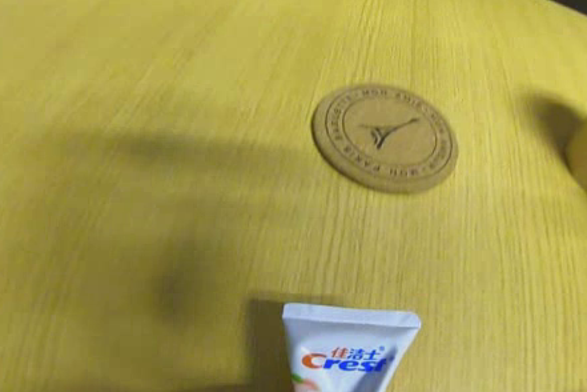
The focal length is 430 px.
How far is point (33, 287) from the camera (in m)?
0.17
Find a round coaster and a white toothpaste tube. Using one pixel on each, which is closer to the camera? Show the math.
Round coaster: pixel (381, 130), depth ≈ 25.4 cm
White toothpaste tube: pixel (346, 340), depth ≈ 14.1 cm
Depths: 14.1 < 25.4
Answer: white toothpaste tube
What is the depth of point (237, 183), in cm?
21.7
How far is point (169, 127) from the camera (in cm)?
22.7
